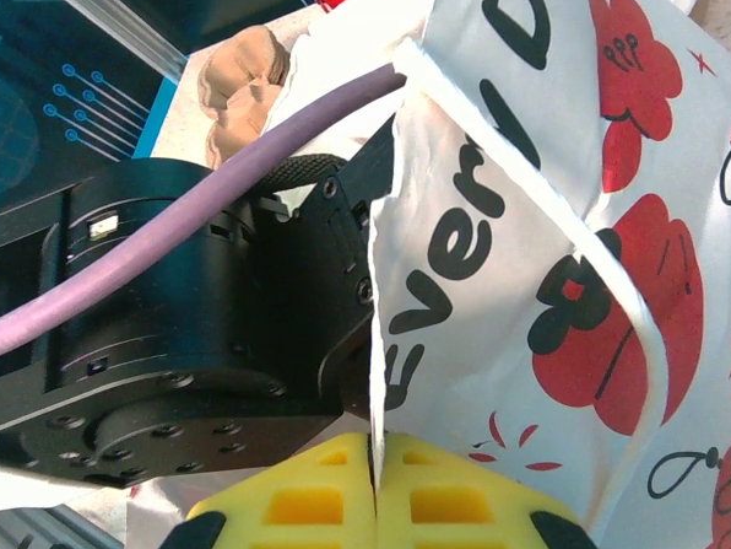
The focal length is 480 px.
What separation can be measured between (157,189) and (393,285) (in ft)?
0.210

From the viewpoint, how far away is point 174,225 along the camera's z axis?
0.089 meters

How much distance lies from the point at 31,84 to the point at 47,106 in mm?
34

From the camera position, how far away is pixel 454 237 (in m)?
0.096

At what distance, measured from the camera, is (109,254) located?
0.290 feet

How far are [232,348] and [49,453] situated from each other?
0.151 ft

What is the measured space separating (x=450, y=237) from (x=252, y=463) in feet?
0.258

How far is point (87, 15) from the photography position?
766 mm

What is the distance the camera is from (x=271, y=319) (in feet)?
0.376

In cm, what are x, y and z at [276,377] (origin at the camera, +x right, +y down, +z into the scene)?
(-1.9, 2.2, 10.3)

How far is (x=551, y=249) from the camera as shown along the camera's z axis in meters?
0.109

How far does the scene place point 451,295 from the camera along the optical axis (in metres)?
0.101

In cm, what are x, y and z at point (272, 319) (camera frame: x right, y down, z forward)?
(-2.2, 1.1, 11.4)

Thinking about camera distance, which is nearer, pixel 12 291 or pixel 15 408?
pixel 15 408

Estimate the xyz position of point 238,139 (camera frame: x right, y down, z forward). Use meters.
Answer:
(-0.133, -0.142, 0.506)

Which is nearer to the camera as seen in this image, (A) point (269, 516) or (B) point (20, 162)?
(A) point (269, 516)

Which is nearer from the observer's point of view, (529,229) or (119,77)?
(529,229)

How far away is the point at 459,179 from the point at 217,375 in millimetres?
60

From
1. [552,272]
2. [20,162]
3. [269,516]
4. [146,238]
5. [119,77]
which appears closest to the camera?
[269,516]

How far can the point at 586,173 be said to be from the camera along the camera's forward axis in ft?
0.388

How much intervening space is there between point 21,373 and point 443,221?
0.089 meters

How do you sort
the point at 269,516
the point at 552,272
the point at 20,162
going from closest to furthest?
the point at 269,516 → the point at 552,272 → the point at 20,162

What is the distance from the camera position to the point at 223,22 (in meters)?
0.768
